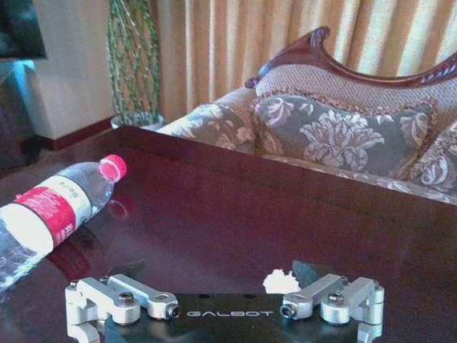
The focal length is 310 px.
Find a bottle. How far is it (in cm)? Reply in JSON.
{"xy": [34, 220], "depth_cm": 28.6}
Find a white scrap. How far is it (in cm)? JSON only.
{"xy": [280, 280], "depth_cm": 27.9}
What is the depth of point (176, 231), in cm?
35.2
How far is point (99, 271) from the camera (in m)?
0.304
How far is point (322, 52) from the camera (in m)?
1.422
